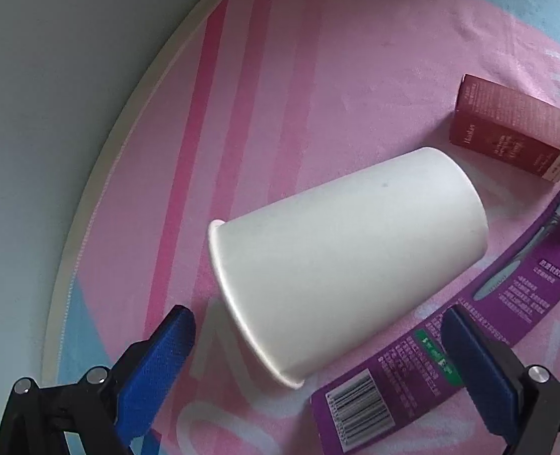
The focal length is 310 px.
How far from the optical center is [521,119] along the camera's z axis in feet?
0.346

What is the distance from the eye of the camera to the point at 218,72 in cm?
22.6

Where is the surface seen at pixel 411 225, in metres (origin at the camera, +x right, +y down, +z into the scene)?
(0.040, -0.001, 0.089)

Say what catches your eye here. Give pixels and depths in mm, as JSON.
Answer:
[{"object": "white paper cup", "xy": [347, 260], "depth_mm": 87}, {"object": "purple toothbrush package", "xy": [482, 305], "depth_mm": 108}, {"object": "dark red carton", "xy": [512, 130], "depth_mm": 108}]

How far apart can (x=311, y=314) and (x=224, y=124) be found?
0.159 metres

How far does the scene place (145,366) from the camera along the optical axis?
0.253 ft

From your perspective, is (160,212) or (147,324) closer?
(147,324)

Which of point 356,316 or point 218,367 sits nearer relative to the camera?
point 356,316

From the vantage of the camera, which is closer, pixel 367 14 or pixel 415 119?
pixel 415 119

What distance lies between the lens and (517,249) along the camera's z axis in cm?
11.4

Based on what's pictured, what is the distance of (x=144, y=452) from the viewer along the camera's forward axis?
0.506 feet

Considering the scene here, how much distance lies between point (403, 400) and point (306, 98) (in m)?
0.176

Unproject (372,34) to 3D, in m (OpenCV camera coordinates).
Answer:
(0.063, -0.140, 0.186)

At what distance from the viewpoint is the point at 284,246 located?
0.291 feet

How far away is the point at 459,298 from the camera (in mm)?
119

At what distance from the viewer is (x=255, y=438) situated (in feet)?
0.444

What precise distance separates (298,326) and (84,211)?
0.243m
